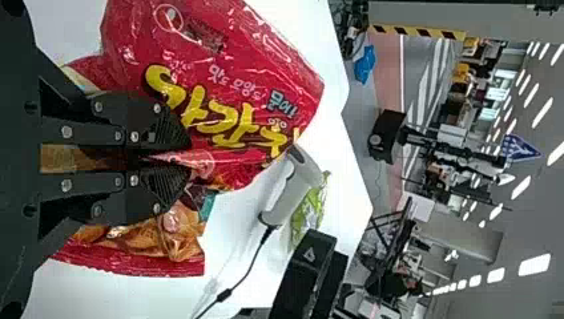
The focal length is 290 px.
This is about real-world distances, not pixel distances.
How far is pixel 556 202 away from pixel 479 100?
5.214 meters

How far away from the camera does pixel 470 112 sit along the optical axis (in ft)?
30.787

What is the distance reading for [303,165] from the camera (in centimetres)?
58.4

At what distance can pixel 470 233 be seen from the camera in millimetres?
7752

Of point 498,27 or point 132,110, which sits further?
point 498,27

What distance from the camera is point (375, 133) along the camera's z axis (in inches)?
152.72

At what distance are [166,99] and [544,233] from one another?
279.15 inches

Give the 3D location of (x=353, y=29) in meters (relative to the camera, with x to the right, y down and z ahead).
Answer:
(0.592, -1.072, 2.395)

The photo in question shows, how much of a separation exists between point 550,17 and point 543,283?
15.471 feet

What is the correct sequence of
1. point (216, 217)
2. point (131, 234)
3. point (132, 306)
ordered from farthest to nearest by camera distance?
1. point (216, 217)
2. point (132, 306)
3. point (131, 234)

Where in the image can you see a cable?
[225, 293]

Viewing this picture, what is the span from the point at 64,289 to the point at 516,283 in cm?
735.3

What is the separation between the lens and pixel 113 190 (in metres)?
0.146

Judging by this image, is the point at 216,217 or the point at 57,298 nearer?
the point at 57,298

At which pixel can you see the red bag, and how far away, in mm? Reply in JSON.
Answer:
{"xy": [220, 87], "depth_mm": 200}

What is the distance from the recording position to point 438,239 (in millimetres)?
7918

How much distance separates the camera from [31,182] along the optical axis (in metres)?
0.105

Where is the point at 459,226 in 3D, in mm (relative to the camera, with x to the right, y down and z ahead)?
(4910, 1901, 7924)

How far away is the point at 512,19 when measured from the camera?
2009 millimetres
